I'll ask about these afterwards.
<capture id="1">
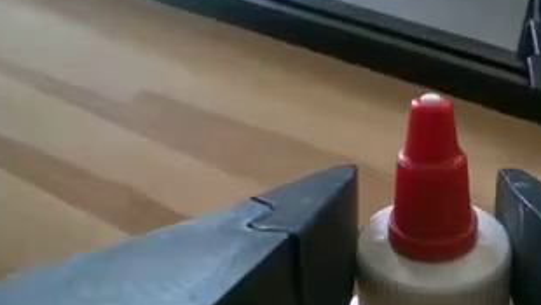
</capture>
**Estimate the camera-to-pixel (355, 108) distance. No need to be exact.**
Close to 28 centimeters.

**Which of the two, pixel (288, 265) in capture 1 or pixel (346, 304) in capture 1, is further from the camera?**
That's pixel (346, 304) in capture 1.

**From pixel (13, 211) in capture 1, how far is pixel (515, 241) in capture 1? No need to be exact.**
approx 22 centimeters

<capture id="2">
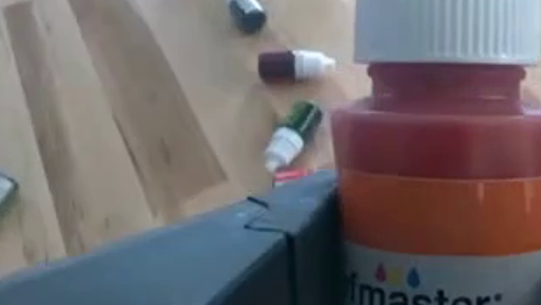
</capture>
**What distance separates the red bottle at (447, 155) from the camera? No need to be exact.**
Approximately 6 centimeters.

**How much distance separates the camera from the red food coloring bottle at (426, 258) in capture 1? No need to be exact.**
9 centimeters or so.

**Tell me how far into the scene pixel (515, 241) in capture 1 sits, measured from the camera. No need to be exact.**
It's roughly 9 centimeters from the lens.

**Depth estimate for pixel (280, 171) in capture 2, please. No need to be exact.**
It's 32 centimeters away.

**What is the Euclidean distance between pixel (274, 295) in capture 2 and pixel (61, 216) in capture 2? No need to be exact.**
They're about 29 centimeters apart.

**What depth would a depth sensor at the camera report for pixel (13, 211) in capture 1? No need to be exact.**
That's 25 centimeters.

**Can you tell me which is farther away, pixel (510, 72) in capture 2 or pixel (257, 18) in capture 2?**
Pixel (257, 18) in capture 2 lies farther out.

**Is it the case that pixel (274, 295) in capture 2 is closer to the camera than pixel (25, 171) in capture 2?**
Yep.

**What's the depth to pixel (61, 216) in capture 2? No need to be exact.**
Its depth is about 33 centimeters.

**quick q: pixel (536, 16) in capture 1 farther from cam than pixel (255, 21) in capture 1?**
Nope.

